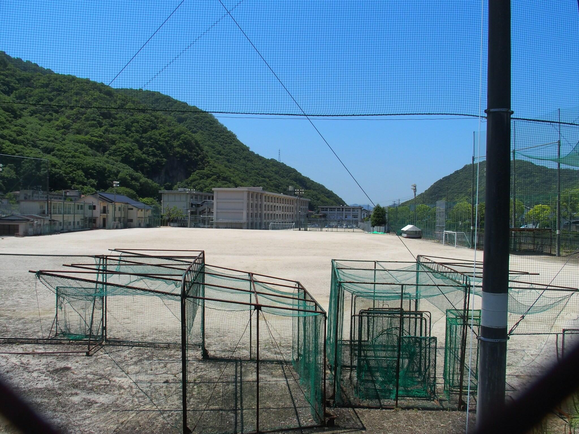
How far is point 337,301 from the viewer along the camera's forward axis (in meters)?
5.46

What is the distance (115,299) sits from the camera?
10.0 m

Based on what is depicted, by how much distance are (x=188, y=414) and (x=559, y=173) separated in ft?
71.1

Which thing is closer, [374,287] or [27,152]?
[374,287]

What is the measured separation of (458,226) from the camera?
33.6 metres

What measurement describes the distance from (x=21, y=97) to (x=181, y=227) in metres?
44.8

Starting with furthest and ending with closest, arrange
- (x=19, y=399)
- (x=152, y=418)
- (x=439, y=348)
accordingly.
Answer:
(x=439, y=348) → (x=152, y=418) → (x=19, y=399)

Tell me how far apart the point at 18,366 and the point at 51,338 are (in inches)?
51.6

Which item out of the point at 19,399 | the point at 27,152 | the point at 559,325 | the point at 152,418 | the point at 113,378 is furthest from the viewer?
the point at 27,152

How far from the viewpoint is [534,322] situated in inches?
336

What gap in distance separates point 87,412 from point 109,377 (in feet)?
3.16

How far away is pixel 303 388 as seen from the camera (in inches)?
211

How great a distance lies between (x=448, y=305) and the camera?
7.97 m

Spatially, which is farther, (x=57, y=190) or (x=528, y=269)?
(x=57, y=190)

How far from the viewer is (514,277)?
9.80 metres

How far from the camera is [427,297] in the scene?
6.20m

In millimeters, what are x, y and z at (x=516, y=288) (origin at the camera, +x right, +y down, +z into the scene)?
(3068, 960, 5234)

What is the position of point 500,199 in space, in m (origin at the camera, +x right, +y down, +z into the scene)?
(1.24, -0.11, 2.29)

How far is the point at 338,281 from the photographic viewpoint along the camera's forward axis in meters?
5.42

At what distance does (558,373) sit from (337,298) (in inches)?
130

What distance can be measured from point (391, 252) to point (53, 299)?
64.1 feet

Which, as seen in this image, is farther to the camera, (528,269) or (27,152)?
(27,152)

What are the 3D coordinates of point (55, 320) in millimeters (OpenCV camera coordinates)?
(-4427, 1963, 7344)
